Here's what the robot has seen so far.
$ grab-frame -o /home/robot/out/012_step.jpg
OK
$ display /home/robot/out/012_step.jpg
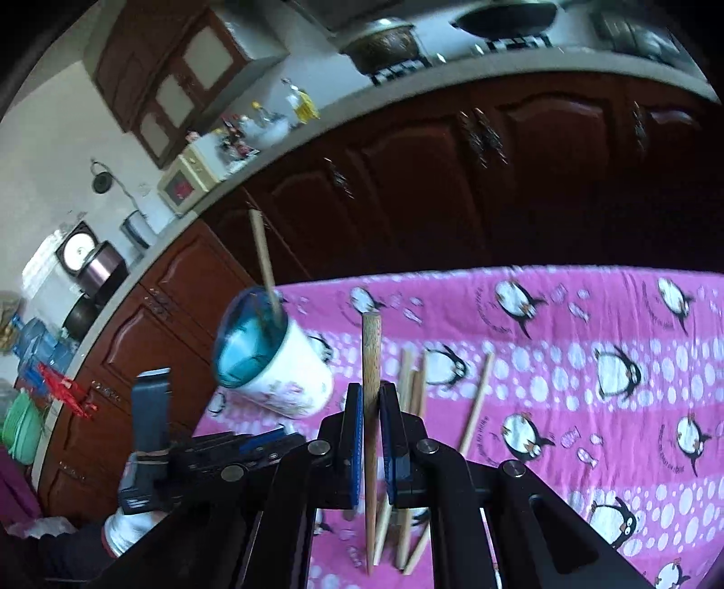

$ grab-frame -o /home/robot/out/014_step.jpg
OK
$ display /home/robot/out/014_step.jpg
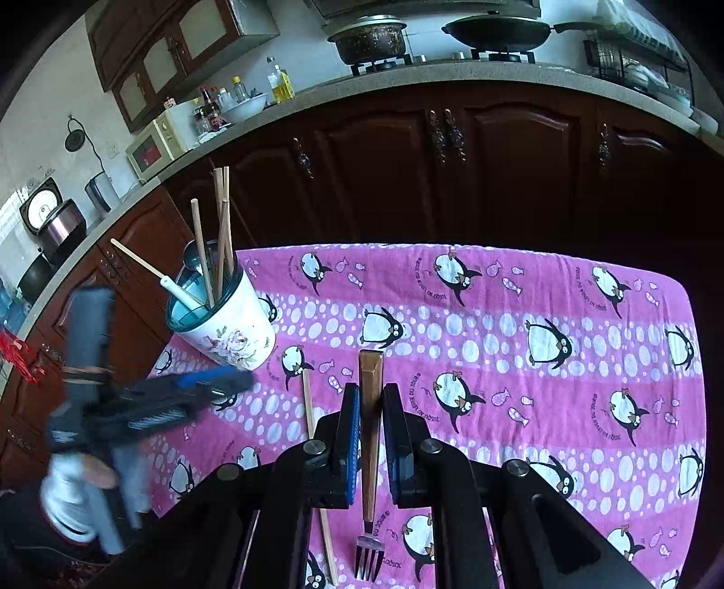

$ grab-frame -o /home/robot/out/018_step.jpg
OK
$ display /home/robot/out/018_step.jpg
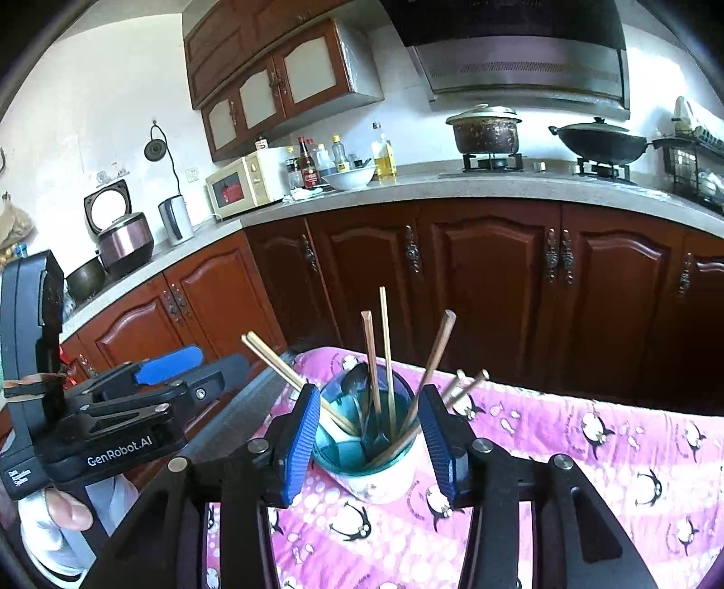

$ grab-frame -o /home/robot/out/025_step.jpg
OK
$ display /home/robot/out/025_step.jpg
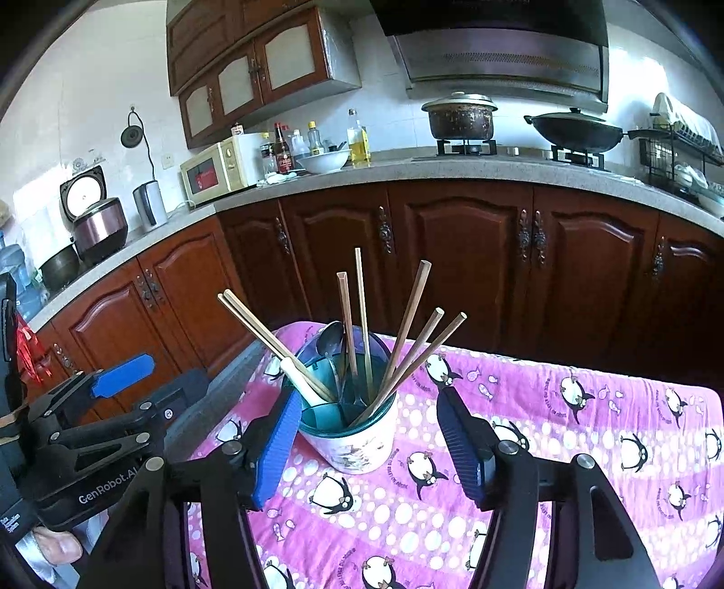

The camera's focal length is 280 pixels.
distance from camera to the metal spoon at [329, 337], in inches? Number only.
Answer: 11.8
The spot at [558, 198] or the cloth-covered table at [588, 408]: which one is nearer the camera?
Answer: cloth-covered table at [588, 408]
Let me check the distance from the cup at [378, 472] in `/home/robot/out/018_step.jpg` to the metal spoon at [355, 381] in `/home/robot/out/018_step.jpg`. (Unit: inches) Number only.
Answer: 4.2
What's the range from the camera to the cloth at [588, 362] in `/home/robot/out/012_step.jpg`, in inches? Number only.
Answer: 8.0
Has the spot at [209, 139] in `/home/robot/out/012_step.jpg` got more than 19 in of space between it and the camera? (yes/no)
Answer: yes
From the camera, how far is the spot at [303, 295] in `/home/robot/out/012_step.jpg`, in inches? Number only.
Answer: 17.5
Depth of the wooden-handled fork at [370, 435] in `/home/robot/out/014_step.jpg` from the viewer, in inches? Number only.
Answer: 4.8
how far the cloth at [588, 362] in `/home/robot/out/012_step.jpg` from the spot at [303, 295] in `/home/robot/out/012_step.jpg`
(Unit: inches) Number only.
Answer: 15.9
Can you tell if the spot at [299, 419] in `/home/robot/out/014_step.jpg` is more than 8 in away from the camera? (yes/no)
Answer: yes
